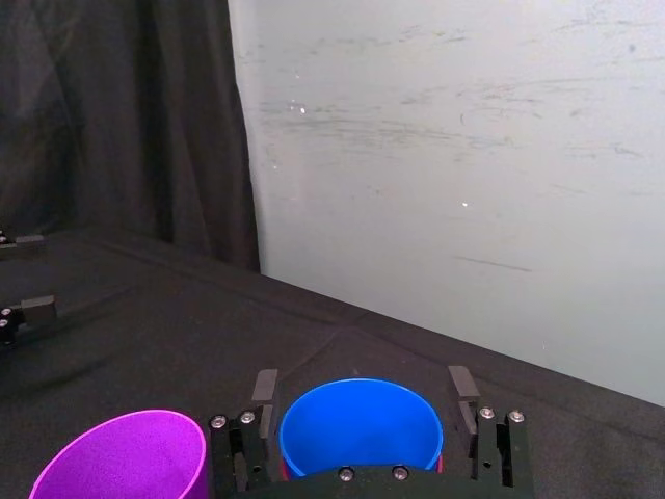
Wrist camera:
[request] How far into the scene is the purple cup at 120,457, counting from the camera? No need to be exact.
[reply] About 19 cm
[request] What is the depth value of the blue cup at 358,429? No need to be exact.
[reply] About 19 cm
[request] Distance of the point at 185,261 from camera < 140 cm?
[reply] Yes
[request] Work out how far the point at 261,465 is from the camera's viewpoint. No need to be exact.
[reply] About 14 cm
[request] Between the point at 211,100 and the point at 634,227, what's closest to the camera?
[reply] The point at 634,227
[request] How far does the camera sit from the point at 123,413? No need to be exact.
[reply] About 30 cm
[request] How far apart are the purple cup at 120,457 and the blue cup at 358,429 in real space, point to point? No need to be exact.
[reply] About 11 cm
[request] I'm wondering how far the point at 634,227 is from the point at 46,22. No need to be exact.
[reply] About 89 cm
